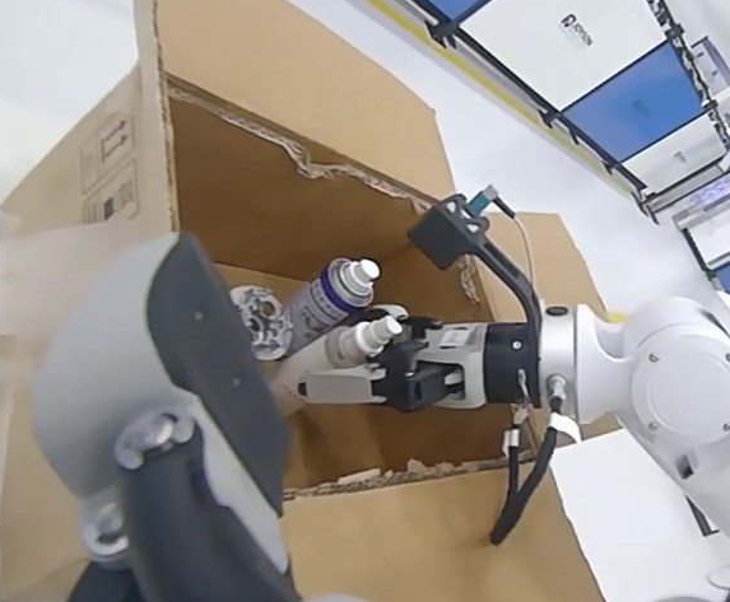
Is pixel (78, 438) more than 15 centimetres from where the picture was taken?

No.

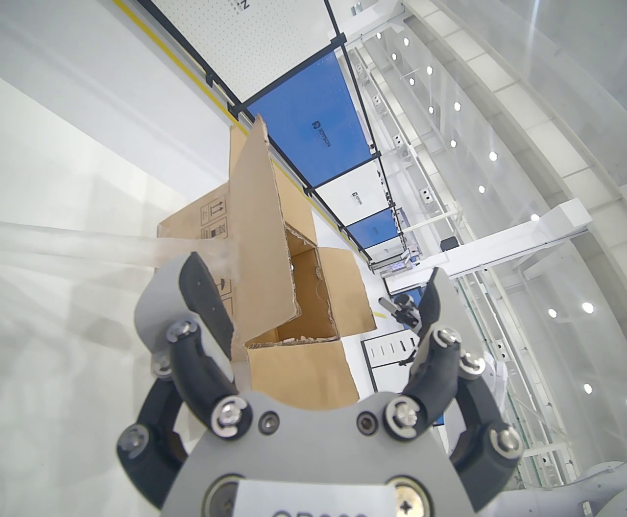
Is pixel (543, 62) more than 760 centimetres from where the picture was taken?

No.

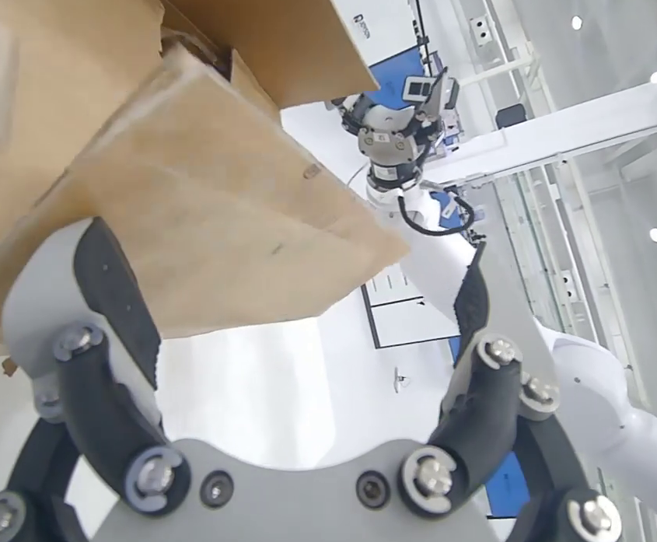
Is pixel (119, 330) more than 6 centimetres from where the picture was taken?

Yes.

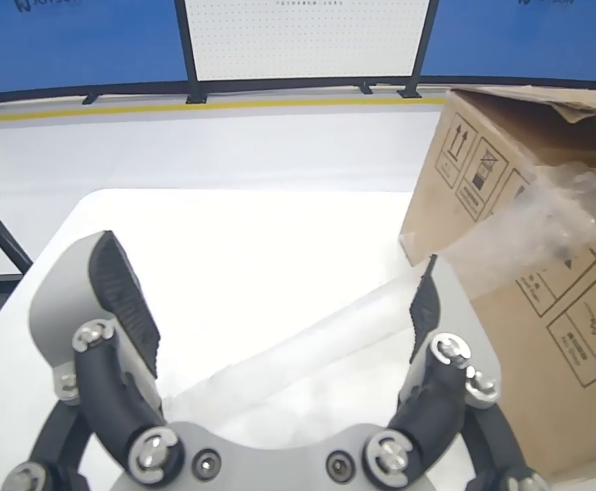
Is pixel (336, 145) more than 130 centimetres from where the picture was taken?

Yes.

